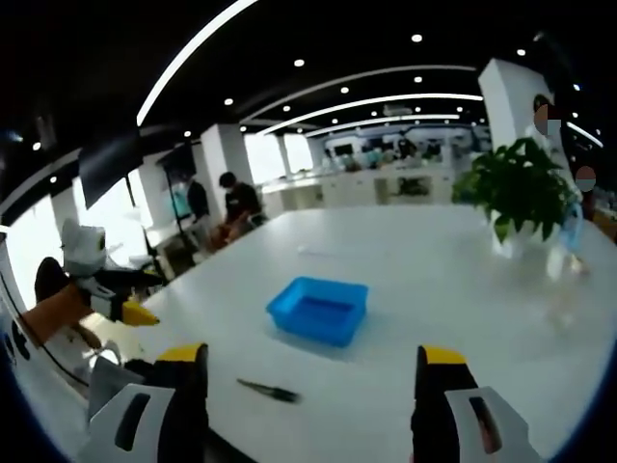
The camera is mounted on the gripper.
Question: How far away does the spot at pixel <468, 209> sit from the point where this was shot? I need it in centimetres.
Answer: About 77.5 cm.

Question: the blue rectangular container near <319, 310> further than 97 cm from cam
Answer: no

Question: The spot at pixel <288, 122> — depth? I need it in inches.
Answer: Roughly 173.8 in from the viewpoint.

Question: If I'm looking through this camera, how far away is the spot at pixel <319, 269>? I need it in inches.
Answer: The spot at pixel <319, 269> sits about 23.2 in away.

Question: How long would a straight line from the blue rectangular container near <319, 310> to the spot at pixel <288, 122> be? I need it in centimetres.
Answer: 516.5 cm or so.

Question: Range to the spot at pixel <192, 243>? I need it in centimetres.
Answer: Somewhere near 212.7 cm.

